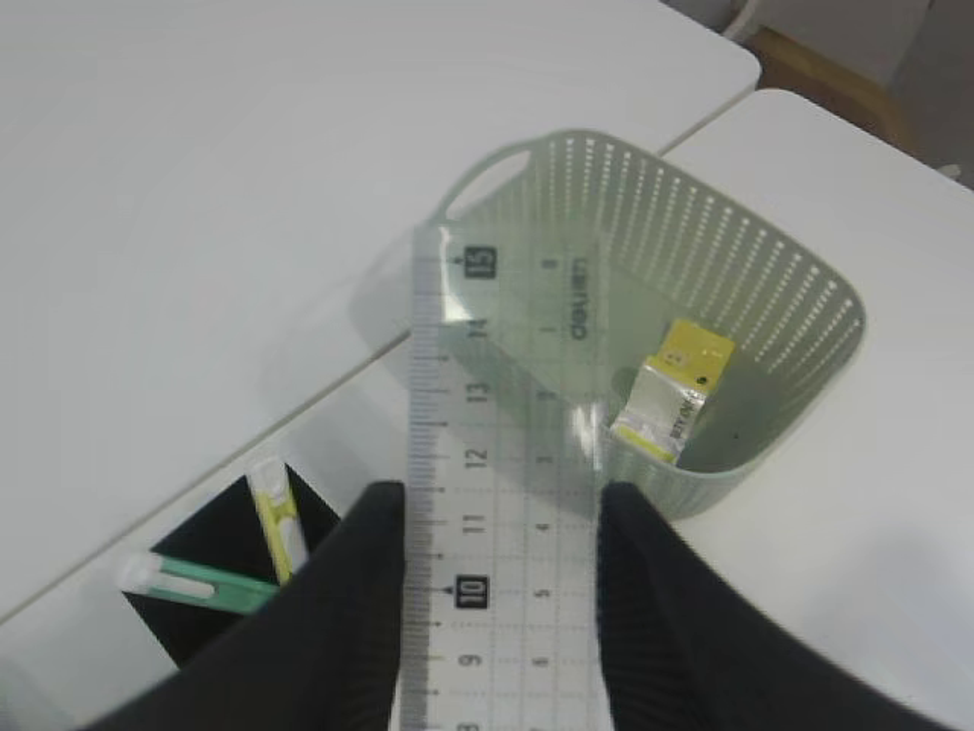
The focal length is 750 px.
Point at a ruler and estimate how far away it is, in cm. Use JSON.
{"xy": [509, 328], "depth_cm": 11.9}
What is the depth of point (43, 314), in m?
0.48
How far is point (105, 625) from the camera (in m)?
0.37
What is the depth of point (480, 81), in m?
0.61
